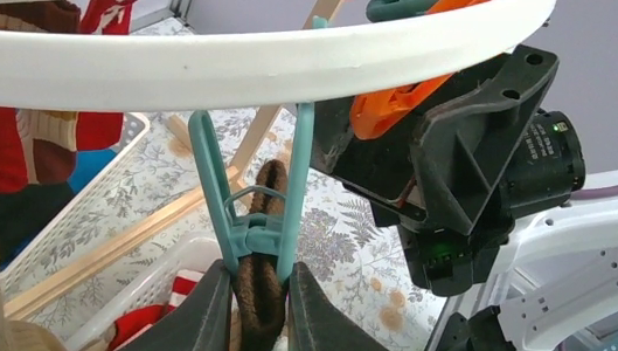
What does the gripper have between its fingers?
A dark brown, soft-looking item
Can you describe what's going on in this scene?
A white curved bar with teal and orange clips crosses the view above a surface with a leafy print. Black gripper fingers reach up from the bottom around a dark brown, soft-looking item just below a teal clip. Red and white fabric items and light plastic containers are on the left, and black and white robotic equipment is on the right.
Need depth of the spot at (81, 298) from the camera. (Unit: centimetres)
Roughly 54.5 cm.
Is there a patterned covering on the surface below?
Yes, with a leafy print.
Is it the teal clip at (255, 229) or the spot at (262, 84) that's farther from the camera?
The teal clip at (255, 229).
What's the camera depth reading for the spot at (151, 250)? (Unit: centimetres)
Roughly 62.5 cm.
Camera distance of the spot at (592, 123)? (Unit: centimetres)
Roughly 76.9 cm.
